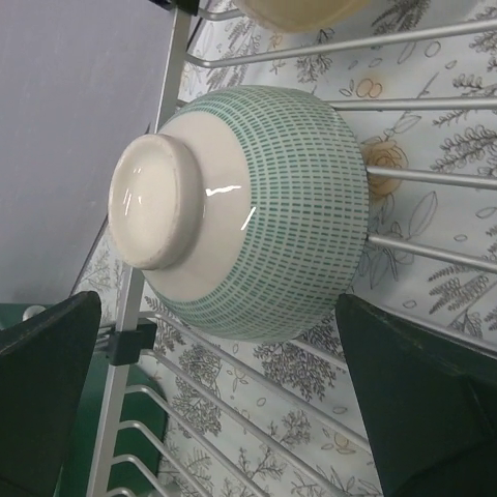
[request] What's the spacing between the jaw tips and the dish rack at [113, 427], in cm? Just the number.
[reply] 12.9
